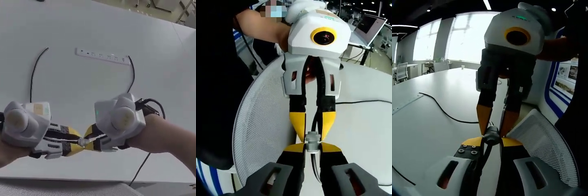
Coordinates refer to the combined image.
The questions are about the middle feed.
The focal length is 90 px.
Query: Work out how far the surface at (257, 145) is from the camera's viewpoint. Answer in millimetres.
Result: around 194 millimetres
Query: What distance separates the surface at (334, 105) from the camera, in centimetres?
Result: around 11.1 centimetres
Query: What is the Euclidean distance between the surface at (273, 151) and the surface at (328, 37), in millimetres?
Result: around 292 millimetres
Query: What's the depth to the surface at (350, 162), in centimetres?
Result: around 18.0 centimetres
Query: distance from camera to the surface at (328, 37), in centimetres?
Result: around 6.8 centimetres
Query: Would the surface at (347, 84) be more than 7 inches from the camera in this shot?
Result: yes
